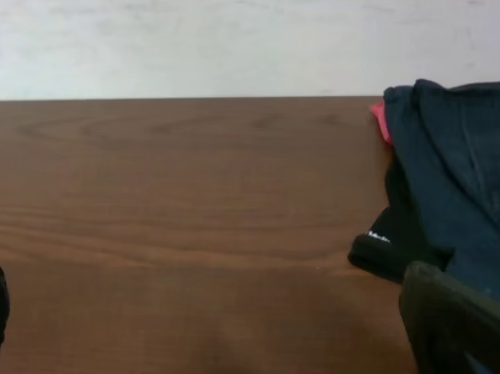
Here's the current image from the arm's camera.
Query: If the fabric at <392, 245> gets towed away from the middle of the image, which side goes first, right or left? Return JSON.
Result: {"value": "right"}
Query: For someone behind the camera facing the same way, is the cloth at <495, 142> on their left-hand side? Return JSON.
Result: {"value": "no"}
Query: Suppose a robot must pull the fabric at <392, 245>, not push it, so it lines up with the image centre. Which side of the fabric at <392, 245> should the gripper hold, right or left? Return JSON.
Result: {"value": "left"}
